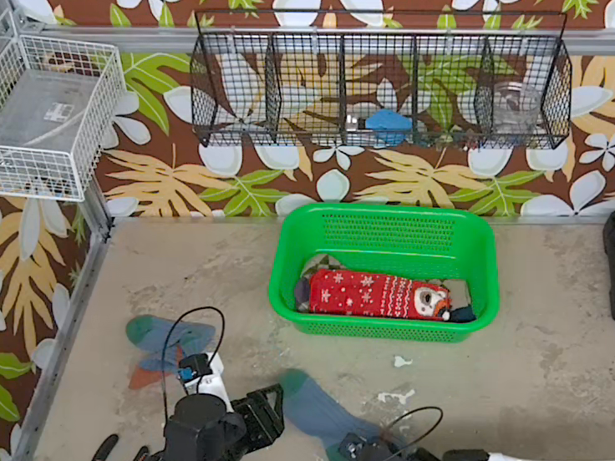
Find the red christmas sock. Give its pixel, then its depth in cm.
(328, 291), 106.0 cm
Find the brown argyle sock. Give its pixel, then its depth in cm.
(324, 260), 111.4 cm
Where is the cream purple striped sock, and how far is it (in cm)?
(461, 310), 105.4 cm
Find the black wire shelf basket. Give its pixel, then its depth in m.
(293, 78), 0.997 m
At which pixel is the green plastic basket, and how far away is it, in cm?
(416, 273), 114.0 cm
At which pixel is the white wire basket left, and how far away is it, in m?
(27, 118), 0.862 m
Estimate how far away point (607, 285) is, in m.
1.120
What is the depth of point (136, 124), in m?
1.087
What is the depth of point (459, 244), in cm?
115.4
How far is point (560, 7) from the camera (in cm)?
92.1
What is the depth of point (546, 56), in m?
0.946
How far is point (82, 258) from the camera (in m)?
1.206
